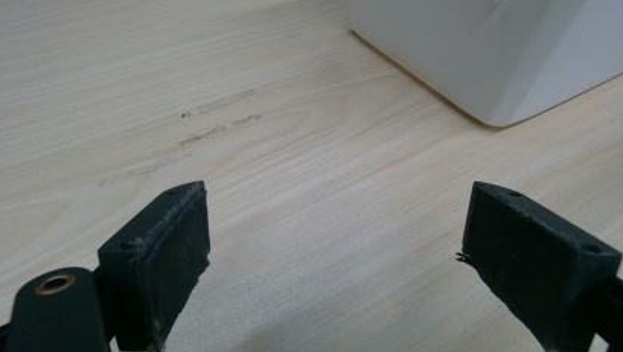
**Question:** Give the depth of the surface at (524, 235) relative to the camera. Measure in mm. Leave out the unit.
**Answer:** 77

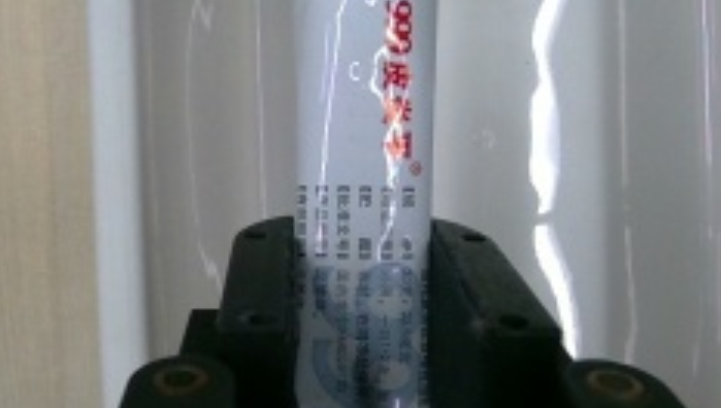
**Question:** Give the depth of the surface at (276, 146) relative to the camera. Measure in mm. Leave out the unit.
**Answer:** 231

